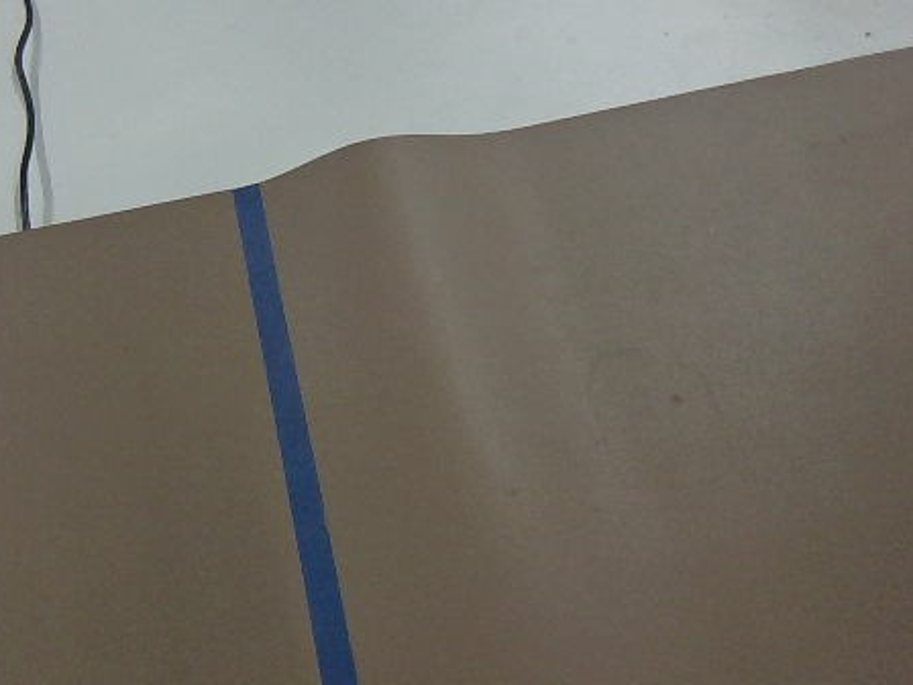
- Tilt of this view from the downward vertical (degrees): 27
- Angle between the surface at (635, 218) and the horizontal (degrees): 1
